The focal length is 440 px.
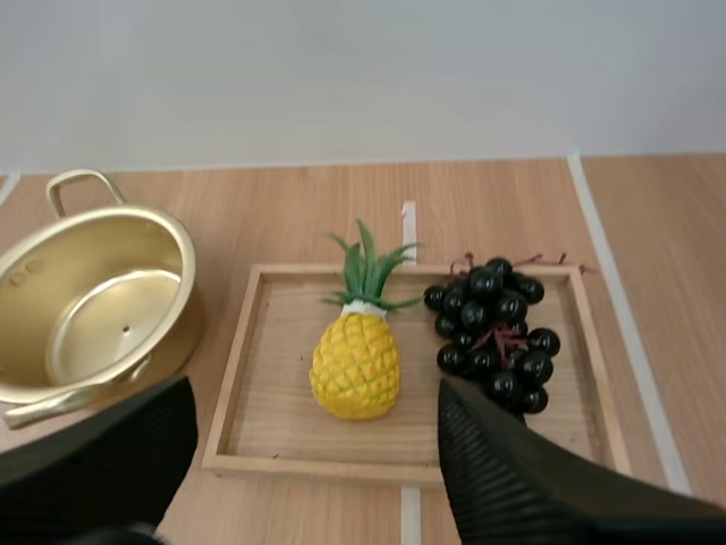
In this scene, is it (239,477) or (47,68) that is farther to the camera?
(47,68)

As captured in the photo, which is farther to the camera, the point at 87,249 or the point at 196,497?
the point at 87,249

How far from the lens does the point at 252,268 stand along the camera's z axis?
1.207 feet

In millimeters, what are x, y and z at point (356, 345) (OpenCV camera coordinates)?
(-7, 42, 272)

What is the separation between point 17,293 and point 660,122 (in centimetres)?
56.9

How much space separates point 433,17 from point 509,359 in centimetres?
26.3

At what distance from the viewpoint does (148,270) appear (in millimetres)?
394

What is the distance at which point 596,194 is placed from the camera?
0.410m

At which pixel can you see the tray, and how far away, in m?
(244,376), 0.329 m

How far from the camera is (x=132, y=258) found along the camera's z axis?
1.258 feet

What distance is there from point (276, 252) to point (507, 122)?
24.9 centimetres

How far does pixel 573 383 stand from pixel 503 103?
0.249m

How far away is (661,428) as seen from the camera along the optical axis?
11.39 inches

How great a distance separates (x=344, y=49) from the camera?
362mm

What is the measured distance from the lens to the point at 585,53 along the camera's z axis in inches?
13.98

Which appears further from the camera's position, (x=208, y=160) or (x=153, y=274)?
(x=208, y=160)

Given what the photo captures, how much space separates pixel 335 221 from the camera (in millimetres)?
421

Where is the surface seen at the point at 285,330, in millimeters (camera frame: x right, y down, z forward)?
(-66, 43, 349)
